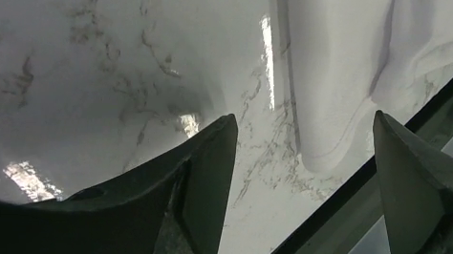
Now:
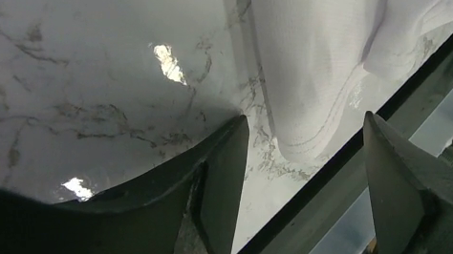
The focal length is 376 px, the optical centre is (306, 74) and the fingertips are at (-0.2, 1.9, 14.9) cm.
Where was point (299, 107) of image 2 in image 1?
[321, 124]
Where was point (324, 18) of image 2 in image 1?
[340, 58]
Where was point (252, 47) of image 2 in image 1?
[287, 77]
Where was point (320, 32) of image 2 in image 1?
[337, 68]
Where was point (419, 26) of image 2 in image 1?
[414, 65]
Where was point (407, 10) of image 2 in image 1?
[404, 54]
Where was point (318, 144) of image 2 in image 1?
[334, 158]
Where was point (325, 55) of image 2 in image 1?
[340, 85]
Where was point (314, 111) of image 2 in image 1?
[332, 129]
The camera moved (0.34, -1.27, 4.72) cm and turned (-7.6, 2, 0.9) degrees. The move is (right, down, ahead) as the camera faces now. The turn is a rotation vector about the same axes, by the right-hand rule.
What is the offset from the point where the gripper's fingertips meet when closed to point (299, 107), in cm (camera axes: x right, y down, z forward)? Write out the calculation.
In image 1: (321, 124)
Lens distortion: small
Without the rotation = (321, 124) rotated by (7.6, -2, -0.9) degrees = (308, 74)
Shift in y = 74 - 107 = -33 px
Pixels from centre = 74 - 74 = 0 px
Depth = (focal length * move down - pixels from centre * move ahead) / shift = (376 * (-1.27) - 0 * 4.72) / (-33) = (-477.52 - 0) / (-33) = -477.52 / (-33) = 14.5 cm
Right of the camera = (x - centre x) * depth / focal length = (299 - 306) * 14.5 / 376 = -0.3 cm
Down from the camera = (y - centre y) * depth / focal length = (107 - 74) * 14.5 / 376 = 1.3 cm
From the fingertips = (right, down, depth) - fingertips = (-0.3, 1.3, 14.5) - (-0.2, 1.9, 14.9) = (-0.1, -0.6, -0.4) cm
Between the fingers? yes
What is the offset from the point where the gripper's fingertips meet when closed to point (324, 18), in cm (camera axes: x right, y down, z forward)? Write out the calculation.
In image 1: (340, 58)
Lens distortion: small
Without the rotation = (340, 58) rotated by (7.6, -2, -0.9) degrees = (327, 7)
Shift in y = 7 - 18 = -11 px
Pixels from centre = 7 - 74 = -67 px
Depth = (focal length * move down - pixels from centre * move ahead) / shift = (376 * (-1.27) - (-67) * 4.72) / (-11) = (-477.52 - (-316.24)) / (-11) = -161.28 / (-11) = 14.7 cm
Right of the camera = (x - centre x) * depth / focal length = (324 - 306) * 14.7 / 376 = 0.7 cm
Down from the camera = (y - centre y) * depth / focal length = (18 - 74) * 14.7 / 376 = -2.2 cm
From the fingertips = (right, down, depth) - fingertips = (0.7, -2.2, 14.7) - (-0.2, 1.9, 14.9) = (0.9, -4.1, -0.2) cm
Between the fingers? no
